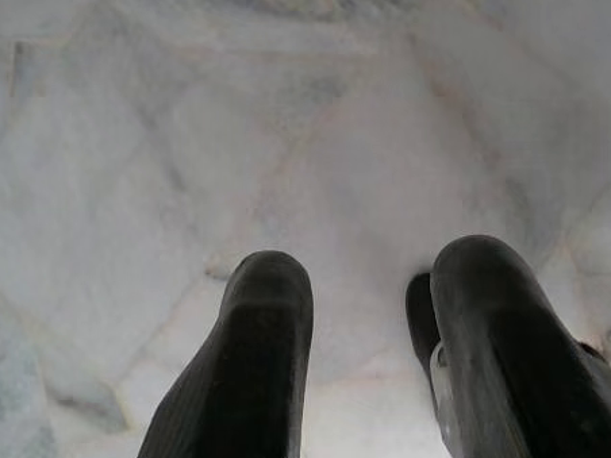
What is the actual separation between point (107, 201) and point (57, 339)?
18.7 centimetres

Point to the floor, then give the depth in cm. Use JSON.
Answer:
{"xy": [104, 130], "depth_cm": 70.5}

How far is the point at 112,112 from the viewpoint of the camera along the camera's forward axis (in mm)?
704

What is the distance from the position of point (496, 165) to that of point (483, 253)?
56.7 cm

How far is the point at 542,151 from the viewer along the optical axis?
0.613m

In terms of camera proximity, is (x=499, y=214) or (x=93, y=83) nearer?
(x=499, y=214)

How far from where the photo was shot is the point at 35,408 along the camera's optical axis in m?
0.703

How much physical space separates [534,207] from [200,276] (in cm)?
40.3

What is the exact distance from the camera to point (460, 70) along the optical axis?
63.5 centimetres

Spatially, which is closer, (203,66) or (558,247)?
(558,247)

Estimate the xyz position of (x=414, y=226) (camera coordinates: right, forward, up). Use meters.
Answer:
(0.127, 0.629, 0.003)

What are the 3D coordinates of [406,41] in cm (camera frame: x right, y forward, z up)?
(11.9, 64.5, 22.2)

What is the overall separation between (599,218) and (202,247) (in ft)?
1.532

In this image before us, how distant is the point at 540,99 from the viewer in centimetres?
62.0

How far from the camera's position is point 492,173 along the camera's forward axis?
61.9 centimetres

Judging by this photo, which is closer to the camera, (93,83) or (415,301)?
(415,301)

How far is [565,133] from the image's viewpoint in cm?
61.2

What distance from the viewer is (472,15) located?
633 mm
